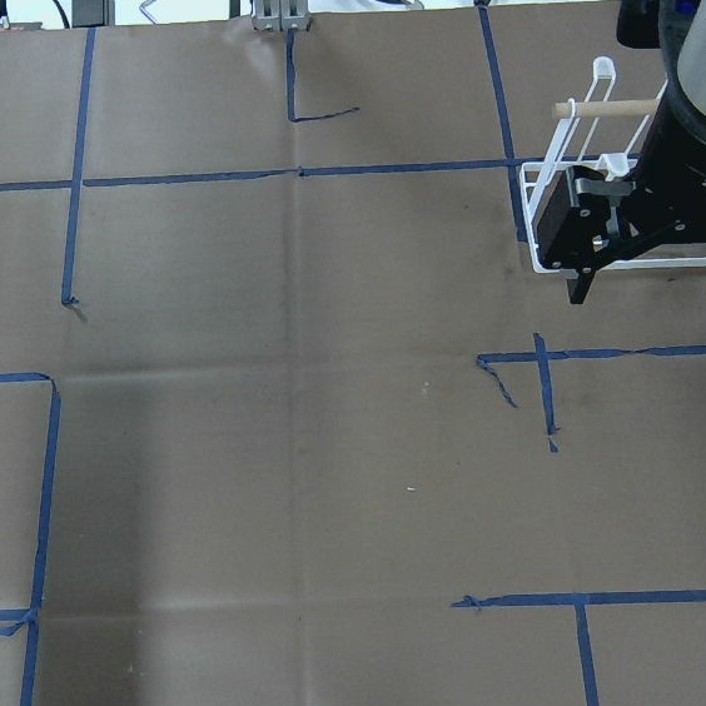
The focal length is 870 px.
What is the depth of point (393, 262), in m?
0.930
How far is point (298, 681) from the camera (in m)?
0.759
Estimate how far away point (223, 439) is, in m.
0.858
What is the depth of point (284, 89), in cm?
103.4
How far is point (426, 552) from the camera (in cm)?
80.0
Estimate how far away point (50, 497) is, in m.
0.841
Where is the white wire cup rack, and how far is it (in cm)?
(597, 135), 97.5 cm
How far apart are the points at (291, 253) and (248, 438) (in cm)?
21.6
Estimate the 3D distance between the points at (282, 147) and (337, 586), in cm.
50.0
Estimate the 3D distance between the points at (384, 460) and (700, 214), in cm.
46.5
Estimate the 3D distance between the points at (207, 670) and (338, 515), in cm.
18.3
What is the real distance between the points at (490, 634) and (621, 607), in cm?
11.9
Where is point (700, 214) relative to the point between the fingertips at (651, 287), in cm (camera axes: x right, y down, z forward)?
-2.9, -2.2, -12.1
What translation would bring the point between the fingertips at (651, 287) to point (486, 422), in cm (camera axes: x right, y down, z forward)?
-2.6, 9.8, 31.5
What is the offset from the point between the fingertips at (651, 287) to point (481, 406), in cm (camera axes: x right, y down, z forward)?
-2.9, 8.3, 32.4
